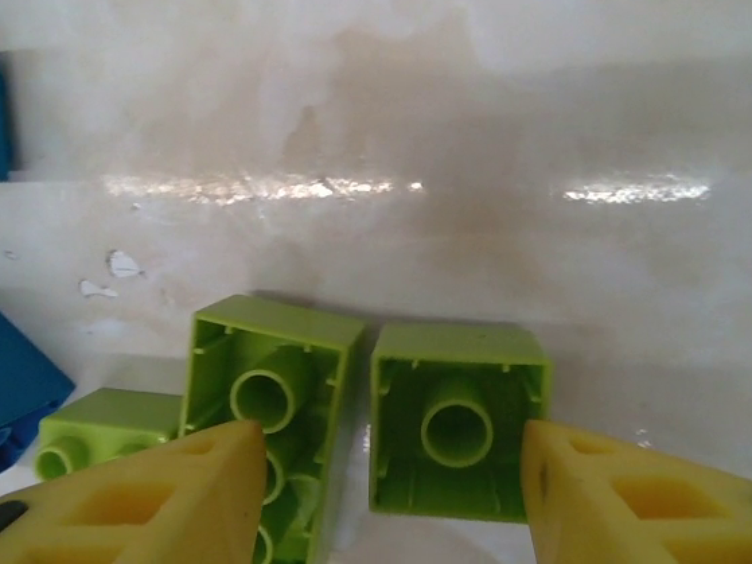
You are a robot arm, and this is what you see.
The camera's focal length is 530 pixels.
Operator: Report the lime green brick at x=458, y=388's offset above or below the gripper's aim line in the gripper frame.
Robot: Estimate: 0.2 in up.
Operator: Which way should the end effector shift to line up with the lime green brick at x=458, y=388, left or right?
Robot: Confirmed: right.
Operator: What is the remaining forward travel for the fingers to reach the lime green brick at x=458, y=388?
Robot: The lime green brick at x=458, y=388: 0.4 in.
